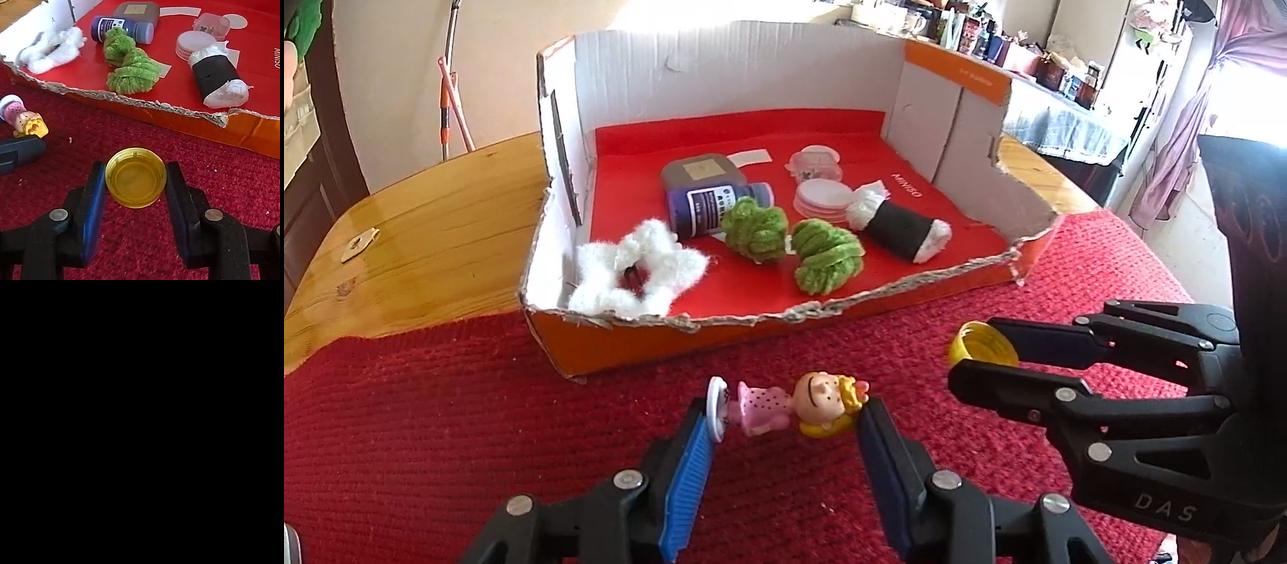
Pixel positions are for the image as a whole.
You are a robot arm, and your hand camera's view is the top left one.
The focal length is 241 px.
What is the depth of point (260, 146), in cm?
12.0
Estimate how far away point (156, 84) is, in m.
0.184
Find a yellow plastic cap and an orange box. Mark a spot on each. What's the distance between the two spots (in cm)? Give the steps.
Yellow plastic cap: at (136, 181), depth ≈ 11.5 cm
Orange box: at (260, 132), depth ≈ 10.5 cm
Difference across the image ≈ 6.5 cm
Depth difference = 11.5 - 10.5 = 1.0 cm
Total distance = √(difference across the image² + depth difference²) = √(6.5² + 1.0²) = 6.6 cm
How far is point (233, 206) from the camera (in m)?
0.121
